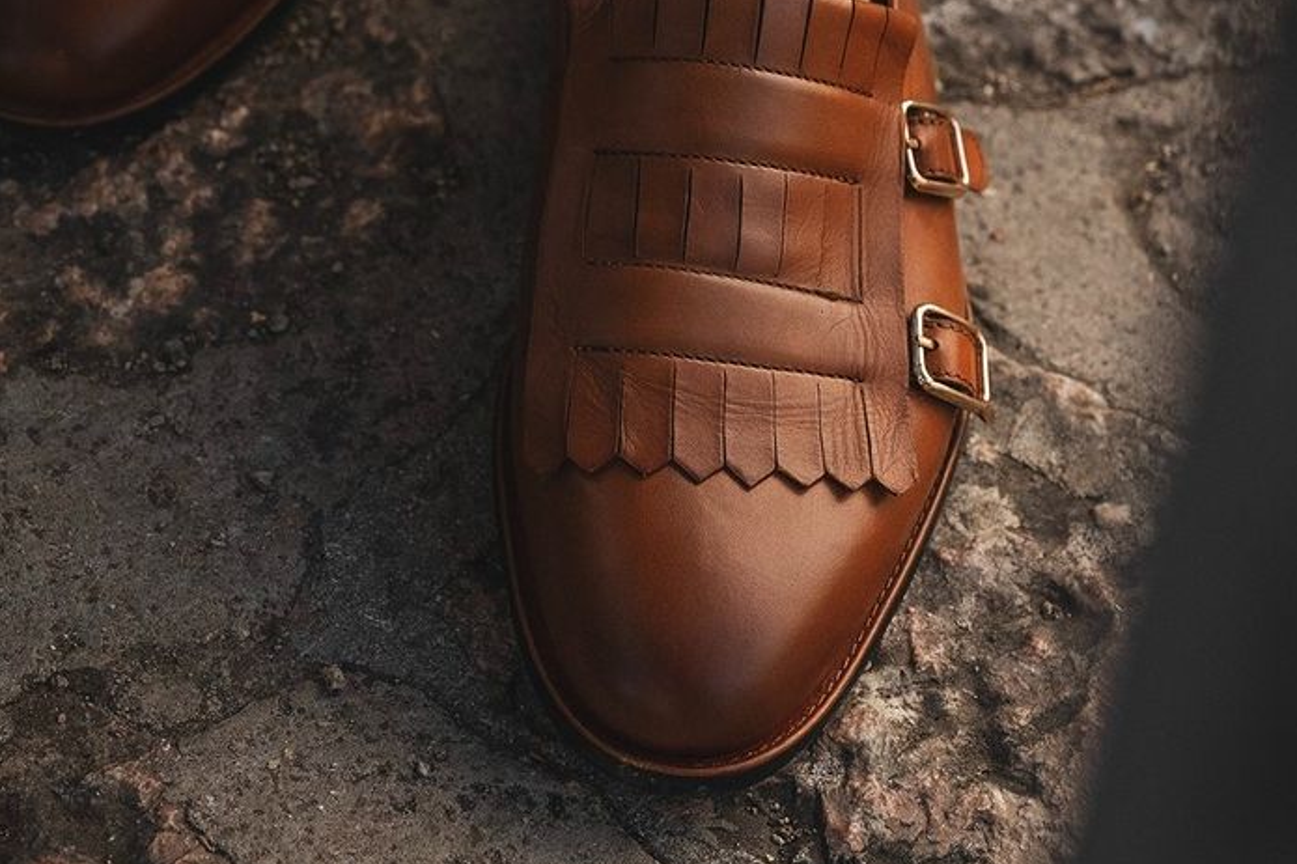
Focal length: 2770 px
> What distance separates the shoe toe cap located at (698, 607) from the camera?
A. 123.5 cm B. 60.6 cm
B
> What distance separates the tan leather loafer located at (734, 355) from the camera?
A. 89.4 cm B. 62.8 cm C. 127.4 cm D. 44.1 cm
B
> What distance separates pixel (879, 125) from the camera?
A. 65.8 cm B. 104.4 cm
A
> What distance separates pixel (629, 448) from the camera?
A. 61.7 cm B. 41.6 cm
A
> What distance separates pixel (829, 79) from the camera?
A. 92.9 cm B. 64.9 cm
B
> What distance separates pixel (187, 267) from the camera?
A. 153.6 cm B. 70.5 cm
B
